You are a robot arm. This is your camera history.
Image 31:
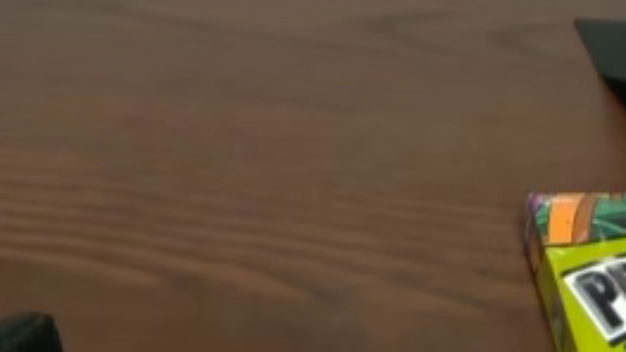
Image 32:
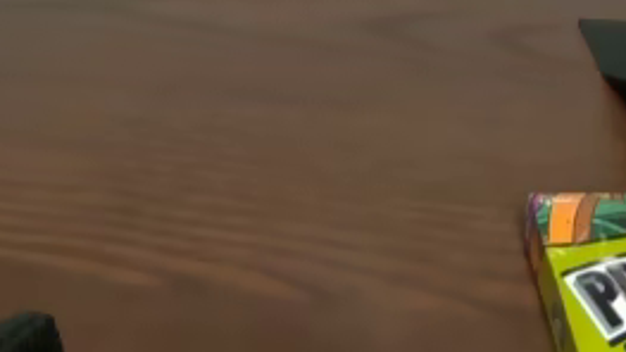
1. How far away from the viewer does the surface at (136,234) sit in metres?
0.369 meters
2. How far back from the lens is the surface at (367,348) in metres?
0.314 meters
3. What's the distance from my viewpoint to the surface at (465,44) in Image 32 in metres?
0.510 meters
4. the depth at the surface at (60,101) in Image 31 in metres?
0.455 meters
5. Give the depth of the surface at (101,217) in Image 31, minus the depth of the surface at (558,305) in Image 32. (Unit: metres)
0.081 meters
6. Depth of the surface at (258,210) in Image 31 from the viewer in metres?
0.379 meters
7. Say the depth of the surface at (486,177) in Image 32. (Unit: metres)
0.398 meters
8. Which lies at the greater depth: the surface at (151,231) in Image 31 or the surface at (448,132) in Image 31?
the surface at (448,132) in Image 31
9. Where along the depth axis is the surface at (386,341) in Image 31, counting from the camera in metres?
0.317 meters
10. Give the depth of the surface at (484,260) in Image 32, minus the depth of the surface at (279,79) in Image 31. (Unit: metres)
-0.124 meters
